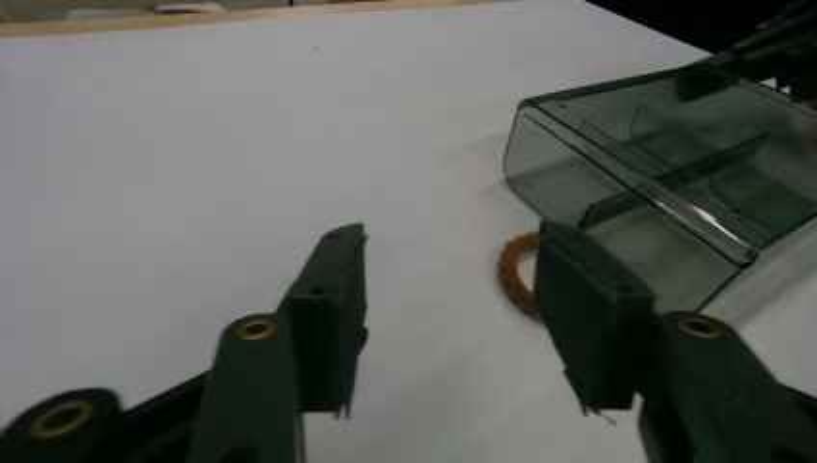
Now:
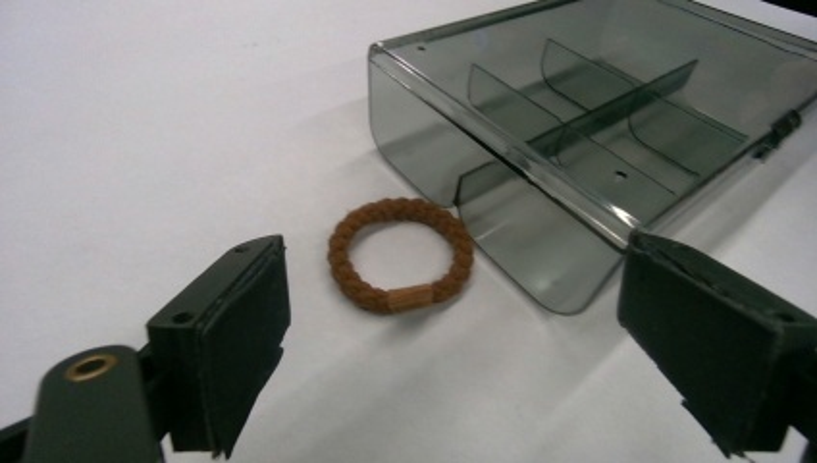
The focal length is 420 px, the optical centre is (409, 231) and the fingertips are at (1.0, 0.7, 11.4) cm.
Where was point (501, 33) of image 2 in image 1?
[610, 98]
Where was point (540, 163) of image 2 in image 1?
[668, 195]
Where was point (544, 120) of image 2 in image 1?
[650, 168]
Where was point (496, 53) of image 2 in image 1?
[603, 113]
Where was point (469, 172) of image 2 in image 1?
[600, 201]
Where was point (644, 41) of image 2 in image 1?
[719, 113]
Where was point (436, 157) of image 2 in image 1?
[556, 189]
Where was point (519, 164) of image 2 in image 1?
[649, 195]
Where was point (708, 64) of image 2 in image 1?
[775, 138]
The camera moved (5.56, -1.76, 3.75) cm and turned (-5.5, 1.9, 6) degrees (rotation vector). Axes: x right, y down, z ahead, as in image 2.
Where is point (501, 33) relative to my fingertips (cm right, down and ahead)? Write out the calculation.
In image 1: (610, 98)
Lens distortion: small
Corrected for the turn = (610, 98) rotated by (5.5, -1.9, -6) degrees = (583, 34)
Parallax in x = 583 − 501 = 82 px
Pixels from centre = 583 − 409 = 174 px
Depth = (focal length × move right − pixels from centre × move ahead) ÷ parallax = (420 × 5.56 − 174 × 3.75) ÷ 82 = (2335.2 − 652.5) ÷ 82 = 1682.7 ÷ 82 = 20.5 cm
Right of the camera = (x − centre x) × depth ÷ focal length = (501 − 409) × 20.5 ÷ 420 = 4.5 cm
Down from the camera = (y − centre y) × depth ÷ focal length = (33 − 231) × 20.5 ÷ 420 = -9.7 cm
Offset = (right, down, depth) − fingertips = (4.5, -9.7, 20.5) − (1.0, 0.7, 11.4) = (3.5, -10.4, 9.1) cm
Would the fingertips close on that exact spot? no
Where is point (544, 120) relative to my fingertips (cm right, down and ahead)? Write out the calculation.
In image 1: (650, 168)
Lens distortion: small
Corrected for the turn = (650, 168) rotated by (5.5, -1.9, -6) degrees = (627, 103)
Parallax in x = 627 − 544 = 83 px
Pixels from centre = 627 − 409 = 218 px
Depth = (focal length × move right − pixels from centre × move ahead) ÷ parallax = (420 × 5.56 − 218 × 3.75) ÷ 83 = (2335.2 − 817.5) ÷ 83 = 1517.7 ÷ 83 = 18.3 cm
Right of the camera = (x − centre x) × depth ÷ focal length = (544 − 409) × 18.3 ÷ 420 = 5.9 cm
Down from the camera = (y − centre y) × depth ÷ focal length = (120 − 231) × 18.3 ÷ 420 = -4.8 cm
Offset = (right, down, depth) − fingertips = (5.9, -4.8, 18.3) − (1.0, 0.7, 11.4) = (4.9, -5.5, 6.9) cm
Would the fingertips close on that exact spot? no
